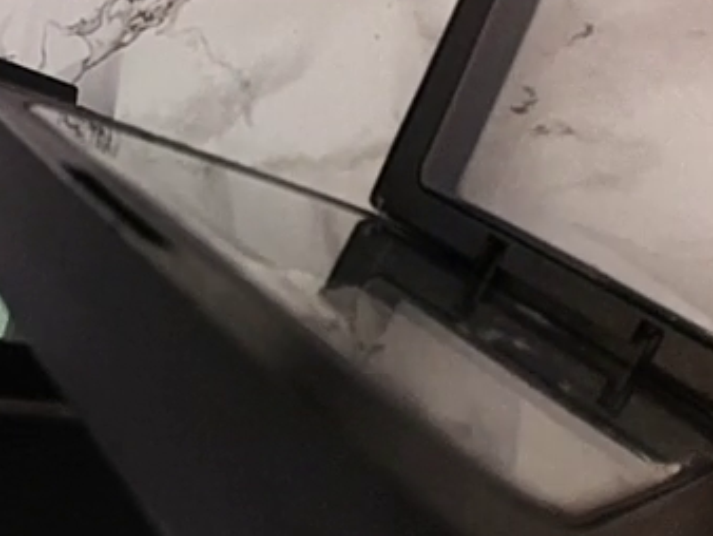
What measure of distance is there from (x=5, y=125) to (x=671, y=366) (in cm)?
7.1

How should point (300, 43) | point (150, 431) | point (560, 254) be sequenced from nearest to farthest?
point (150, 431), point (560, 254), point (300, 43)

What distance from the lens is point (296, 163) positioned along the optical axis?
133 millimetres

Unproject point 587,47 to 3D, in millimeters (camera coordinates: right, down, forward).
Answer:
(34, -32, 99)

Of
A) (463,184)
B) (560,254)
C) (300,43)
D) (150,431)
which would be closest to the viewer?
(150,431)

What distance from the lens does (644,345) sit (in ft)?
0.261

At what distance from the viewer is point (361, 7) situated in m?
0.129

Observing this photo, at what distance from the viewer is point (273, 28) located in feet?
0.470

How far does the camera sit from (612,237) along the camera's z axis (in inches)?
3.67

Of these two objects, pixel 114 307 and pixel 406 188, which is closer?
pixel 114 307

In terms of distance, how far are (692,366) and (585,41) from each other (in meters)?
0.050

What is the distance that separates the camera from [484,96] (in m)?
0.106

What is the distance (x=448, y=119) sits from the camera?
0.338 feet

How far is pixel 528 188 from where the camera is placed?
0.103m

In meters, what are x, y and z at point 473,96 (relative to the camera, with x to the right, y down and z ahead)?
(0.017, -0.025, 0.104)

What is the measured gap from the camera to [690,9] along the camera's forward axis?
0.293 ft

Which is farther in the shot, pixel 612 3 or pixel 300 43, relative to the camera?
pixel 300 43

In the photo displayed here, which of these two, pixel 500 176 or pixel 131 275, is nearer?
pixel 131 275

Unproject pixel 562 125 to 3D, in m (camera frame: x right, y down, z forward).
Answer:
(0.030, -0.020, 0.100)

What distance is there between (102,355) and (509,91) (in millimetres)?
86

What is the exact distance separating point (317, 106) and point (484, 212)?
48 millimetres

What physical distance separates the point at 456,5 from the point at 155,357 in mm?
88

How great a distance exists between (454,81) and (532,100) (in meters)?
0.012
